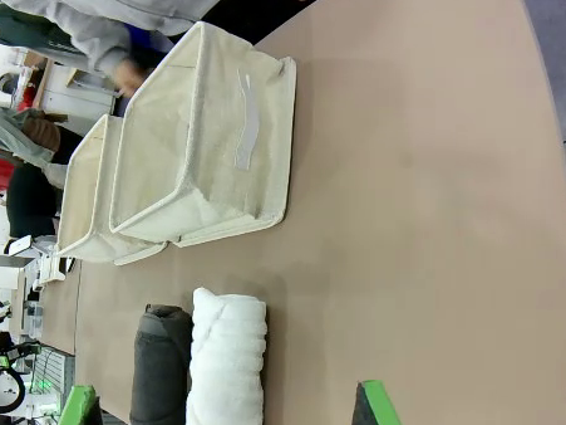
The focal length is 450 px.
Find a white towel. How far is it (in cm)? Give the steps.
Location: (225, 400)
Edges: (192, 386), (262, 391)
Span in the image = √((262 − 192)² + (391 − 386)²) = 70 px
Physical span ≈ 7.6 cm
Depth = focal length × physical span ÷ span in the image = 450 × 7.6 ÷ 70 = 48.9 cm
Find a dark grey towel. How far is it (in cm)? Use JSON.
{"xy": [163, 338], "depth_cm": 61.3}
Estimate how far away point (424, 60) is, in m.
0.362
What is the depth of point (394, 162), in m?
0.386
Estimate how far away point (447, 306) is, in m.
0.326
